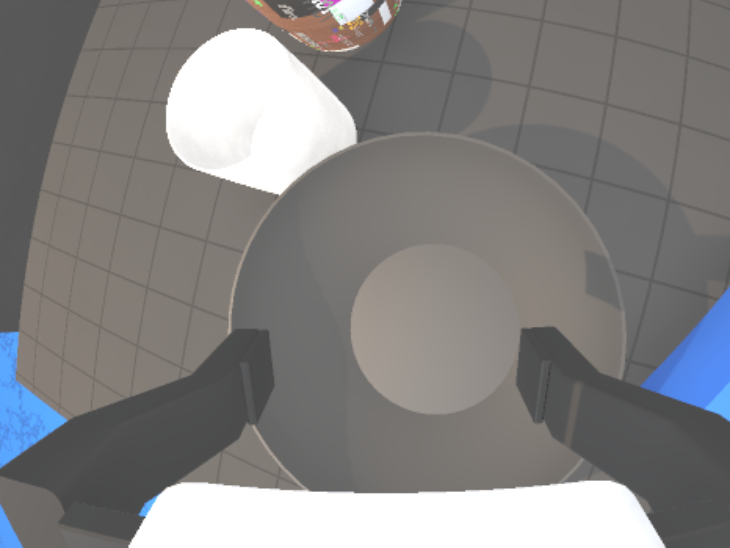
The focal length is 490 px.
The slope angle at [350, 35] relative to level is 83 degrees.
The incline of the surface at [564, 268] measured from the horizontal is 49 degrees.
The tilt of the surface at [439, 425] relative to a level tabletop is 39 degrees.
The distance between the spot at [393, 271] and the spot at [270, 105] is 4.9 in.
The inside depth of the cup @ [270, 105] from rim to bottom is 3.0 in.
